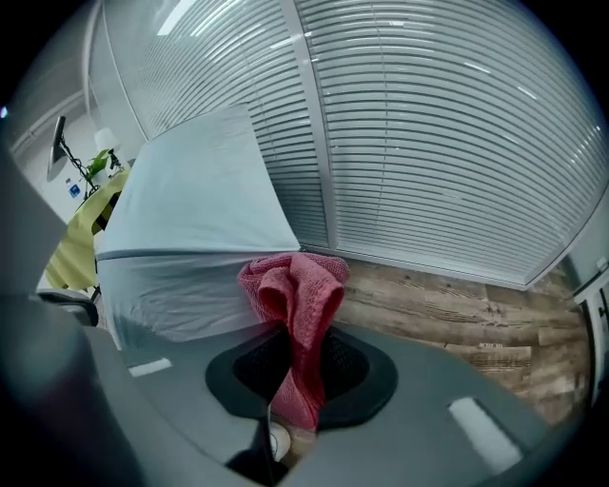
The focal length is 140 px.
1. Which is farther out, the spot at x=296, y=195 or the cloth at x=300, y=305?
the spot at x=296, y=195
2. dist the cloth at x=300, y=305 to the spot at x=337, y=173 in inches?
18.1 inches
3. Please compare the spot at x=337, y=173 and the spot at x=289, y=177 and say which is nearer to the camera.
the spot at x=337, y=173
4. Which one's further back, the spot at x=386, y=174 or the spot at x=378, y=220?
the spot at x=378, y=220
